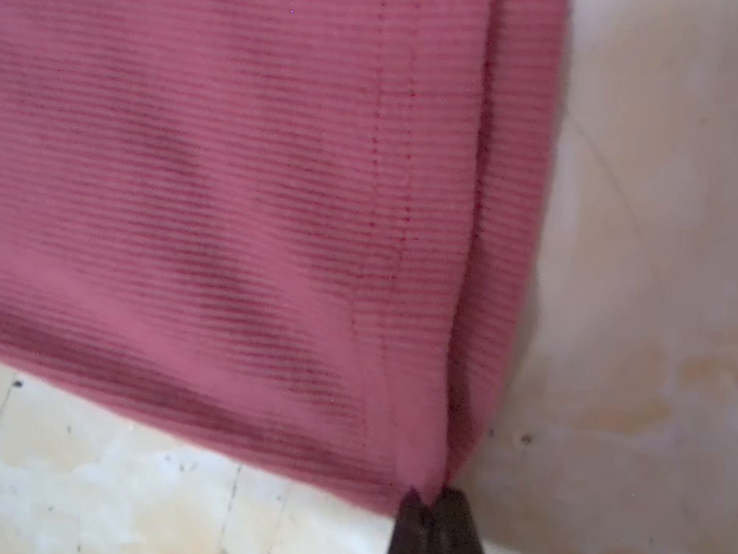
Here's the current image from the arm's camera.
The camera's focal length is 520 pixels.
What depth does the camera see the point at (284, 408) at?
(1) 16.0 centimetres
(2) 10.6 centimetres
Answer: 2
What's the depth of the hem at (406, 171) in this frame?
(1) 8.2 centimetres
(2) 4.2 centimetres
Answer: 1
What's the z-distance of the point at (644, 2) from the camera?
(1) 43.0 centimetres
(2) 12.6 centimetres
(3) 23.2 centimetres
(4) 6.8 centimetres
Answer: 4
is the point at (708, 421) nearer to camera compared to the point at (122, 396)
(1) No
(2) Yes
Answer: 2
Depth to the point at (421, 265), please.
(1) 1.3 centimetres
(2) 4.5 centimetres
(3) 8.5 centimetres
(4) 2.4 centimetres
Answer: 3
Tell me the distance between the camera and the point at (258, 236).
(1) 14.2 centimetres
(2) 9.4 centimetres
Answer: 2
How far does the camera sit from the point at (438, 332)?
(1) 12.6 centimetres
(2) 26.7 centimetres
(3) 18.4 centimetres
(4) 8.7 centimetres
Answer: 4
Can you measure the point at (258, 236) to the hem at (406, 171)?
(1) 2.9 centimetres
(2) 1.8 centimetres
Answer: 1
